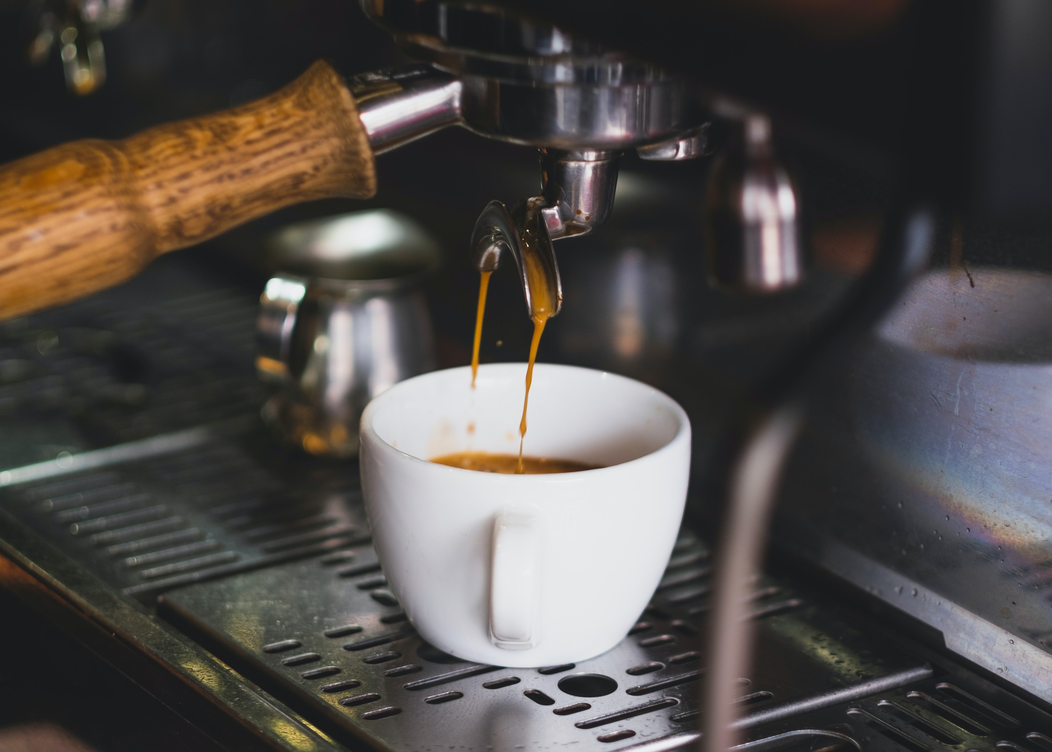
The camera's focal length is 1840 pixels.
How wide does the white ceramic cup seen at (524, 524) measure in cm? About 8.0 cm.
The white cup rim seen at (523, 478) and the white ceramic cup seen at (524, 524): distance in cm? Just about 1.2 cm.
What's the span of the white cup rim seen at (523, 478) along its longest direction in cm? That's around 8.5 cm.
